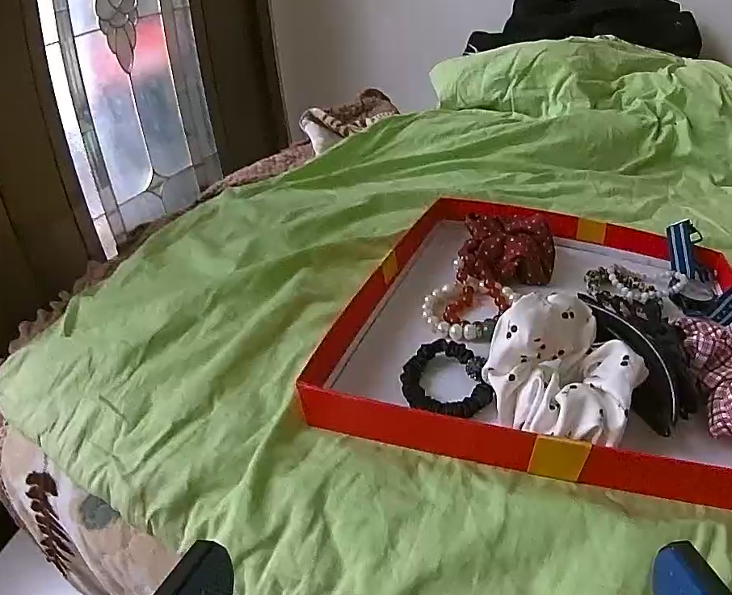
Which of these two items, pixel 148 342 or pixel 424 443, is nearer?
pixel 424 443

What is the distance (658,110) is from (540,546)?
0.662m

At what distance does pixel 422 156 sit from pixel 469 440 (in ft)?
1.573

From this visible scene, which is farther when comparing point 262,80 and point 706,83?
point 262,80

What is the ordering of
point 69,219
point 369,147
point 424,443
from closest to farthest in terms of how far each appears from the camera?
1. point 424,443
2. point 369,147
3. point 69,219

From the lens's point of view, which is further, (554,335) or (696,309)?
(696,309)

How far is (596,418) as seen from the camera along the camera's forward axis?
20.3cm

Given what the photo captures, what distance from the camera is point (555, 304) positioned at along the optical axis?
245 millimetres

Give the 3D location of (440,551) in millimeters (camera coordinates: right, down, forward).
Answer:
(29, 104, 183)

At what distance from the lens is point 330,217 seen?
468 mm

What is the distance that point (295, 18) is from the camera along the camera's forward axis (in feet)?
3.673

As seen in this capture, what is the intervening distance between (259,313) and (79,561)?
0.819 ft

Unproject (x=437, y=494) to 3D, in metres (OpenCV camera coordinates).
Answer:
(0.031, 0.087, 0.207)

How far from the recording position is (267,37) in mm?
1121

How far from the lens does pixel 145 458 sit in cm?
26.0

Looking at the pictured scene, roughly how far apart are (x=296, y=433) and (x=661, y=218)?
1.444 feet

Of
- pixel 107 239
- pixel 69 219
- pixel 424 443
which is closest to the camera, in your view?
pixel 424 443

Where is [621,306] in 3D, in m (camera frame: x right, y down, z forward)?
(0.143, 0.001, 0.256)

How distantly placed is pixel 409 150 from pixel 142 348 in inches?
17.95

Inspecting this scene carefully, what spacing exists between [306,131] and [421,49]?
47.2cm

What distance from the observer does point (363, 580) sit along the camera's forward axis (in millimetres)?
184

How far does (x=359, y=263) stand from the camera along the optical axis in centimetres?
40.4

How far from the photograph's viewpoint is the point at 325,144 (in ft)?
2.355
